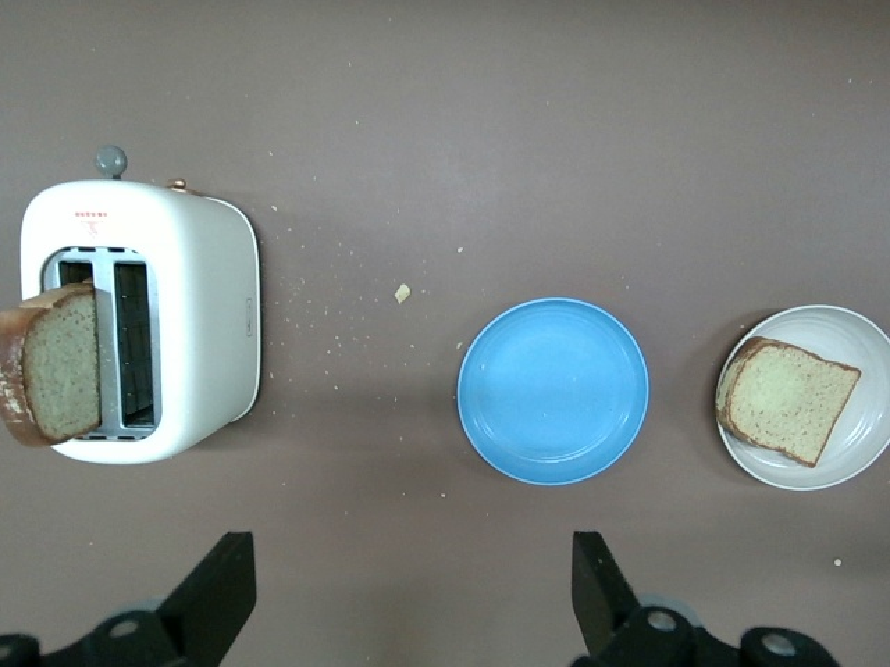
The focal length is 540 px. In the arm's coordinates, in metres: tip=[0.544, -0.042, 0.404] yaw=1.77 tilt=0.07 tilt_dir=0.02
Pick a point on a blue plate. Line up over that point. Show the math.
Blue plate: pixel (554, 378)
Going straight down, the gripper lands at: (444, 338)
Offset right in the image ~ 0.115 m
Offset up in the image ~ -0.044 m
Image right, in the arm's axes = (cos(yaw), sin(yaw)) = (cos(1.77), sin(1.77)) = (-0.198, 0.980)
Image up, in the arm's axes = (-sin(yaw), cos(yaw)) = (-0.980, -0.198)
Move = offset right * image right + offset up * image up = 0.115 * (-0.198, 0.980) + (-0.044) * (-0.980, -0.198) = (0.020, 0.121) m
New position = tip + move = (0.544, -0.042) + (0.020, 0.121) = (0.564, 0.079) m
Distance to move = sqrt(0.020**2 + 0.121**2) = 0.123 m
Lined up before moving (within 0.02 m)? 0.123 >= 0.02, so no
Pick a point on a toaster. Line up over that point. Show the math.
Toaster: pixel (168, 256)
Going straight down, the gripper lands at: (444, 338)
Offset right in the image ~ -0.203 m
Offset up in the image ~ 0.090 m
Image right, in the arm's axes = (cos(yaw), sin(yaw)) = (cos(1.77), sin(1.77)) = (-0.198, 0.980)
Image up, in the arm's axes = (-sin(yaw), cos(yaw)) = (-0.980, -0.198)
Move = offset right * image right + offset up * image up = -0.203 * (-0.198, 0.980) + 0.090 * (-0.980, -0.198) = (-0.048, -0.217) m
New position = tip + move = (0.544, -0.042) + (-0.048, -0.217) = (0.496, -0.259) m
Distance to move = sqrt((-0.048)**2 + (-0.217)**2) = 0.222 m
Lined up before moving (within 0.02 m)? 0.222 >= 0.02, so no
